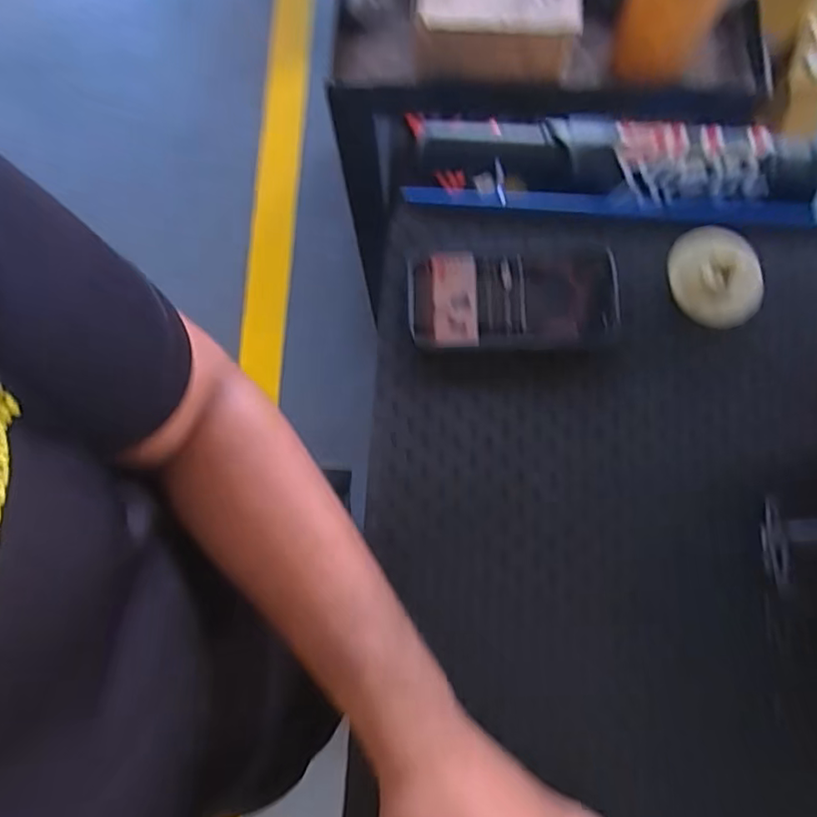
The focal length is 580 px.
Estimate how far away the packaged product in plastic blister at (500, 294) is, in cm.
41.9
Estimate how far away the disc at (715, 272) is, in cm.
41.4
